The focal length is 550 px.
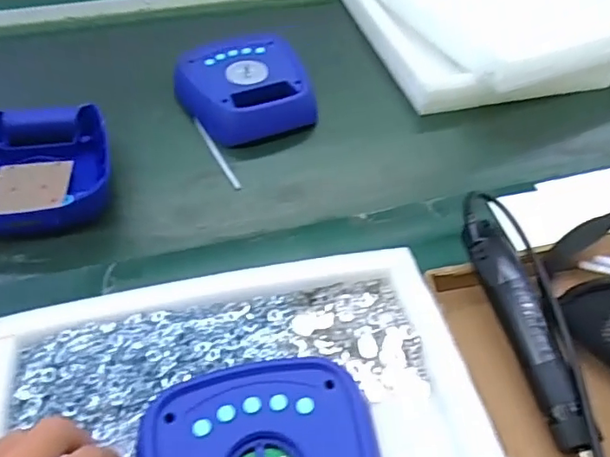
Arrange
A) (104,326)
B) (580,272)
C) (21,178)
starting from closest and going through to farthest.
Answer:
(104,326)
(580,272)
(21,178)

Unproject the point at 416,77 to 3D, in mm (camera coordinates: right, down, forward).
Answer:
(141, -192, 705)

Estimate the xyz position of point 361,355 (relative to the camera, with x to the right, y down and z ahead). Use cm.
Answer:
(4.6, 10.3, 45.0)

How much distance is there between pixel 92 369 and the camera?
1.380 feet

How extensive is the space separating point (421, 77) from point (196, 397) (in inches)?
19.57

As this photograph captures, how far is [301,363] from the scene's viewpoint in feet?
1.345

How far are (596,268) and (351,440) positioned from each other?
11.85 inches

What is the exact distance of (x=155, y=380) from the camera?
0.421m

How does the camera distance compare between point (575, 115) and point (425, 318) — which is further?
point (575, 115)

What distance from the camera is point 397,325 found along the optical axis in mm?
464

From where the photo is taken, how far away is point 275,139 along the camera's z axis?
0.681 metres

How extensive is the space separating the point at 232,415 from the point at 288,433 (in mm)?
40

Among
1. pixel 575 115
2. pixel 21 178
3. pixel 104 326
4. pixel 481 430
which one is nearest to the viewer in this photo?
pixel 481 430

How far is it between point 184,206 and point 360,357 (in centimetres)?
26.3

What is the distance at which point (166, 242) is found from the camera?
563 mm

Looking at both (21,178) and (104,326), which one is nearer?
(104,326)

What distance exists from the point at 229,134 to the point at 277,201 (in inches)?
4.52

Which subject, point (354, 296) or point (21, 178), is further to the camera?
point (21, 178)

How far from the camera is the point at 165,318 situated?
45.2 centimetres

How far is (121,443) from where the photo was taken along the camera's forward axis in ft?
1.325

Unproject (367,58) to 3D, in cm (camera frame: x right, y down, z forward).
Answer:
(9.5, -25.8, 84.0)

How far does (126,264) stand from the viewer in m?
0.536

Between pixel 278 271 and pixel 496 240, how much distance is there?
194mm
